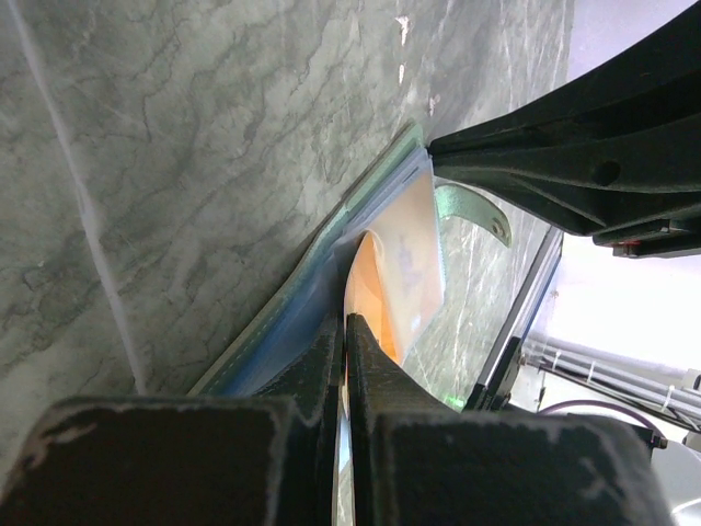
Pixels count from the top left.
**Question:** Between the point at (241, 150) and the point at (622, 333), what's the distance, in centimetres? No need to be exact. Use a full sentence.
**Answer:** A straight line from the point at (241, 150) to the point at (622, 333) would be 72 cm long.

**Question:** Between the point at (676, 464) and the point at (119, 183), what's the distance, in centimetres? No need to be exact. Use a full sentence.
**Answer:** A straight line from the point at (676, 464) to the point at (119, 183) would be 43 cm long.

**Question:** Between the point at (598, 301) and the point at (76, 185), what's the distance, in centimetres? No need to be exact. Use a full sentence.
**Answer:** A straight line from the point at (598, 301) to the point at (76, 185) would be 71 cm long.

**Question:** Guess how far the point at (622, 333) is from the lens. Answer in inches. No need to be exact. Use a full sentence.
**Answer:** From where the picture was taken, the point at (622, 333) is about 26 in away.

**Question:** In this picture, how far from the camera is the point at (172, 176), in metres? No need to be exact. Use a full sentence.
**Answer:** The distance between the lens and the point at (172, 176) is 0.10 m.

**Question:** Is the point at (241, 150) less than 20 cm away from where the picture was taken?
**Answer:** Yes

